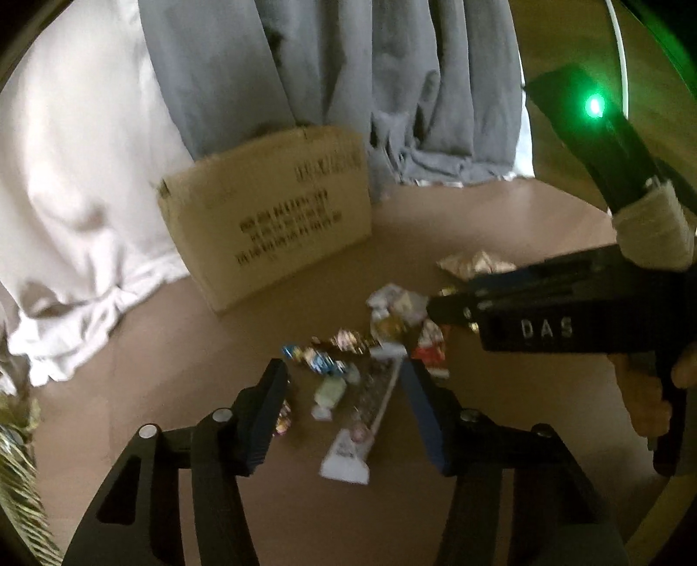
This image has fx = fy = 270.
### I'd like the distance from the camera to point (270, 125). Report lengths in inches. No need to be exact. Answer in a sentence.
The depth is 13 inches.

### How much distance separates the camera from the long white bar at pixel (363, 417), in inches? No need to be exact. Answer in a sentence.
Its depth is about 7 inches.

### Measure how far point (400, 253) and the pale green candy at pixel (328, 392) are from each other. Report lengths in inches. No need to be exact. Tell me briefly.
About 8 inches apart.

### How far does the pale green candy at pixel (328, 392) lie from the point of view of this shot, in inches? No need to be exact. Tell me briefly.
About 8 inches.

